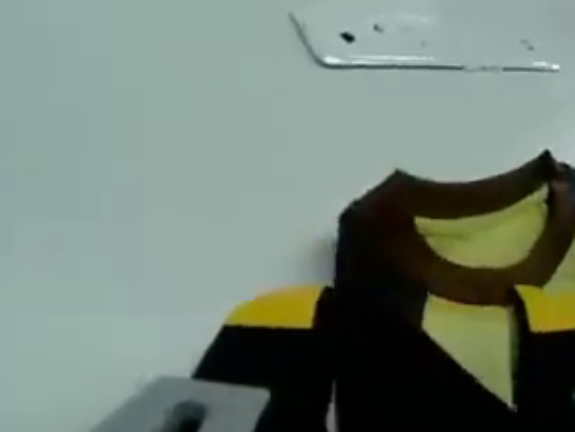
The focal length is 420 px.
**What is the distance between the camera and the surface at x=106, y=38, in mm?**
roughly 196 millimetres

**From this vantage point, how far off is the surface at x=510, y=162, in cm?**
roughly 23.7 centimetres

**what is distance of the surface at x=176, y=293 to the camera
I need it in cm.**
roughly 14.5 centimetres

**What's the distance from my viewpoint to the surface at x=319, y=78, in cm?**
roughly 22.9 centimetres

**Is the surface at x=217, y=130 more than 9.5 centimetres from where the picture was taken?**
yes

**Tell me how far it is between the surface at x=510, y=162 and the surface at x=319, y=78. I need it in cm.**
roughly 13.2 centimetres

